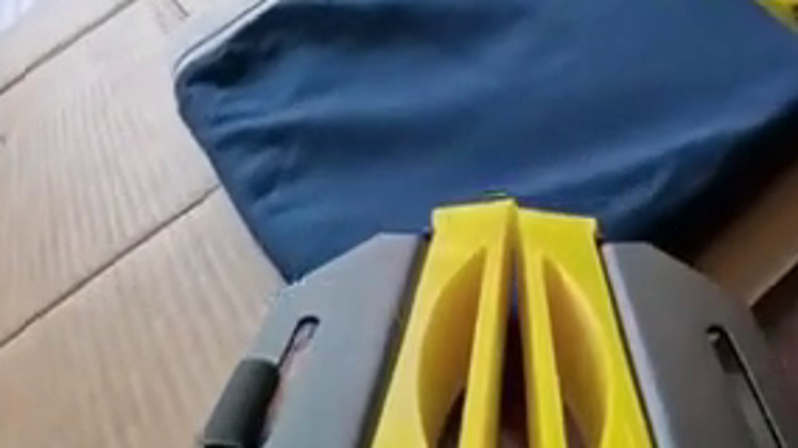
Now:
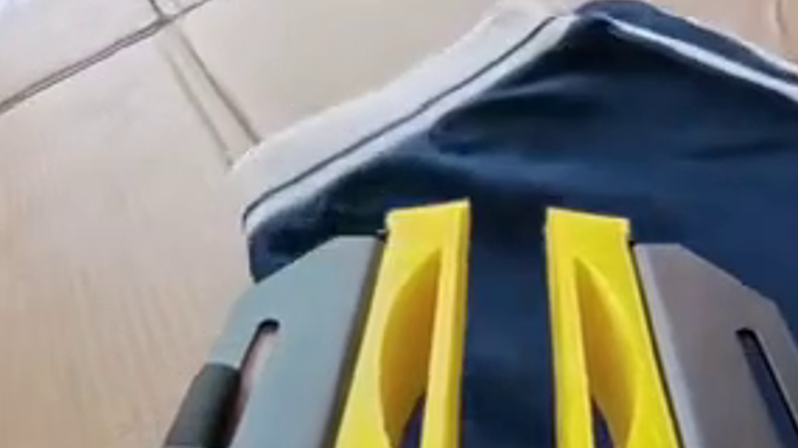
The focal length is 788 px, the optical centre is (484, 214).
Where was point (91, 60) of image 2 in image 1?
[95, 25]
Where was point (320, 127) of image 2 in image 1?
[240, 0]
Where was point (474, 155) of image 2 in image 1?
out of view
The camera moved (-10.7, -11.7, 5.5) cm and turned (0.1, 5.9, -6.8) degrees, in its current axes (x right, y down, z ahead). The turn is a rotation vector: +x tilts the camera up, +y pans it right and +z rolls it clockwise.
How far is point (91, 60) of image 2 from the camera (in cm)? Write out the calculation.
Match in image 1: (95, 25)
Lens distortion: too large to triangulate
Depth by eye: about 72.4 cm
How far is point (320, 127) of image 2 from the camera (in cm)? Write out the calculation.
Match in image 1: (240, 0)
Lens distortion: too large to triangulate
Depth by eye: about 44.0 cm
